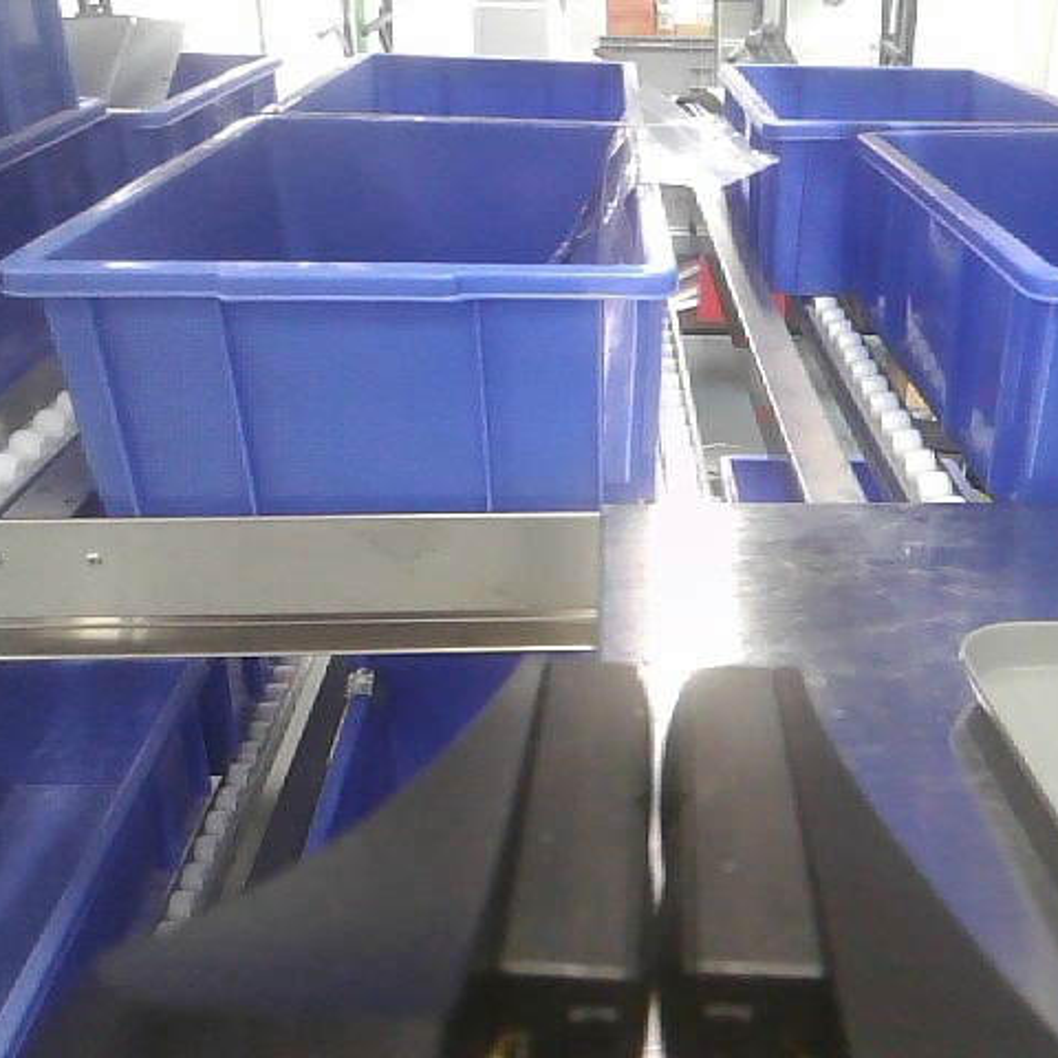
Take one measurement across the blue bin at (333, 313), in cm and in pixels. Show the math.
Actual span ≈ 32.0 cm
Edges: (52, 317), (664, 309)
Apparent span = sqrt((664 - 52)^2 + (317 - 309)^2) = 612 px
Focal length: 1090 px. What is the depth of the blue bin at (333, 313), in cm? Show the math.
Distance = focal length * actual span / apparent span = 1090 * 32.0 / 612 = 57.0 cm
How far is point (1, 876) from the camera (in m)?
1.079
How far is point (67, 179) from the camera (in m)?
0.883
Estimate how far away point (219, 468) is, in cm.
61.6
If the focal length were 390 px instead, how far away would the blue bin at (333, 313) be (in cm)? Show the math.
Distance = focal length * actual span / apparent span = 390 * 32.0 / 612 = 20.4 cm
